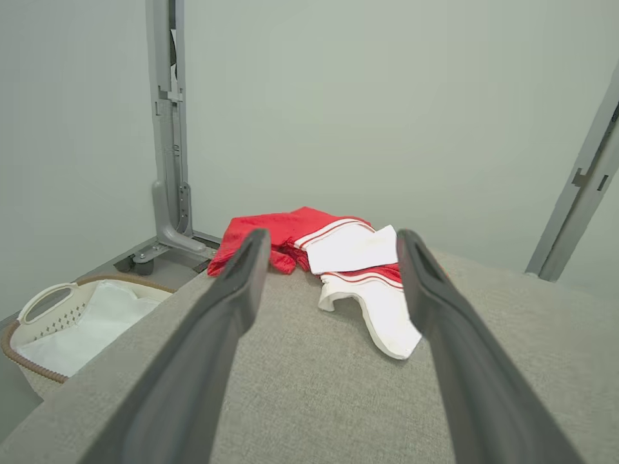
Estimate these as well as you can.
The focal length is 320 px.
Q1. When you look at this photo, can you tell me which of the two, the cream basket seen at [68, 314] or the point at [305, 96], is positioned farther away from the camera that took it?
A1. The point at [305, 96]

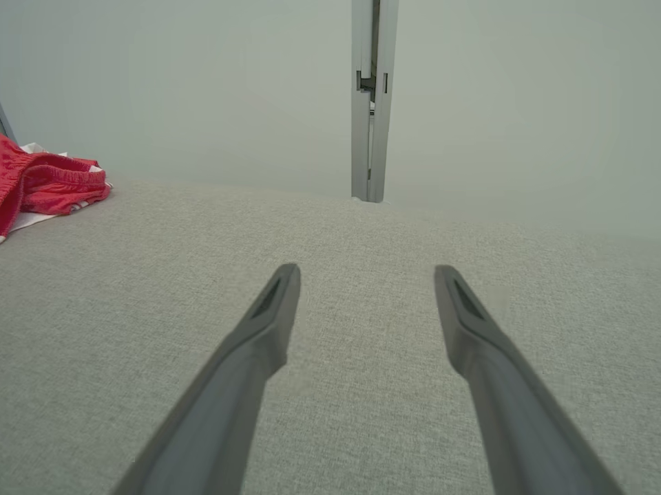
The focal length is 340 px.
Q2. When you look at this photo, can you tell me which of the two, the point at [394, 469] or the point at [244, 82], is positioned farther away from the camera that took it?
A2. The point at [244, 82]

